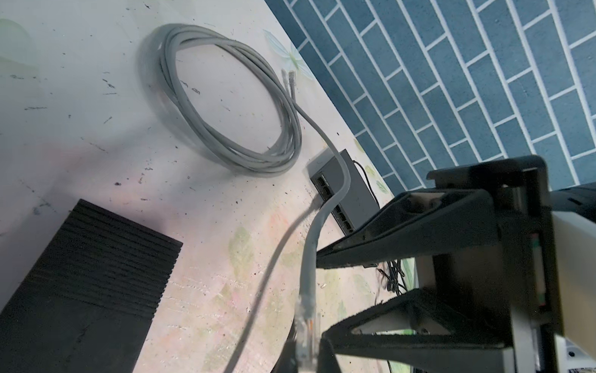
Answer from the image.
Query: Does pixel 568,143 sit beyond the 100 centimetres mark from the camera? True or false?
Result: False
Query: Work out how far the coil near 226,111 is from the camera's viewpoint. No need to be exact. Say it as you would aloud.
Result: Thirty-one centimetres
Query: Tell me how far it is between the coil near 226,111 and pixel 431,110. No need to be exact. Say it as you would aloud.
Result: Forty-two centimetres
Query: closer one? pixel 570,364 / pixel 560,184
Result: Pixel 570,364
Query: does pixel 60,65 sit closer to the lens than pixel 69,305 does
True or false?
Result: False
